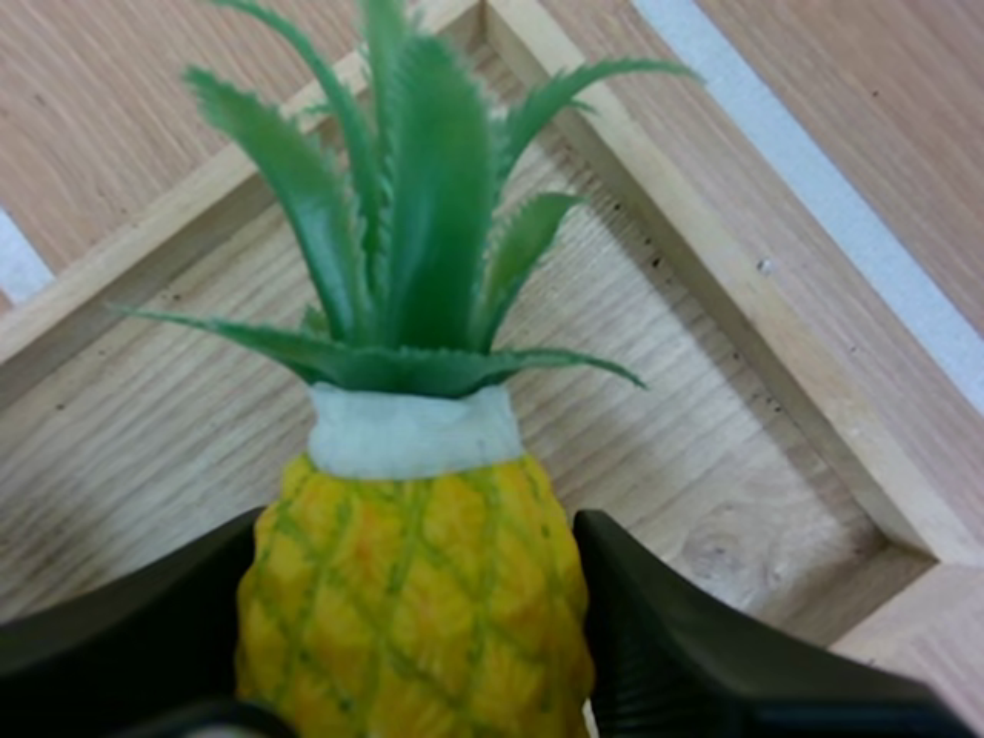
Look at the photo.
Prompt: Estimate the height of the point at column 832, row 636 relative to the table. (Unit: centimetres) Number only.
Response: 2.2

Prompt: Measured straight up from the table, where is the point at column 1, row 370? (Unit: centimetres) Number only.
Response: 2.2

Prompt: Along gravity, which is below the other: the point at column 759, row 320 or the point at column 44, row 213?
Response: point at column 44, row 213

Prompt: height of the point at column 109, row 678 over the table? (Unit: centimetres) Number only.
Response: 7.1

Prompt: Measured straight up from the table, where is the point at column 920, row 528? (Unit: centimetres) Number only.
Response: 2.4

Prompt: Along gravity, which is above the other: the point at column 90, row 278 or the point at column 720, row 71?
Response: point at column 90, row 278

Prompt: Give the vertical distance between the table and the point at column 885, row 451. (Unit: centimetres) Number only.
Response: 2.5

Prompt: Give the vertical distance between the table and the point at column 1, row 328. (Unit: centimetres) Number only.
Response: 2.4

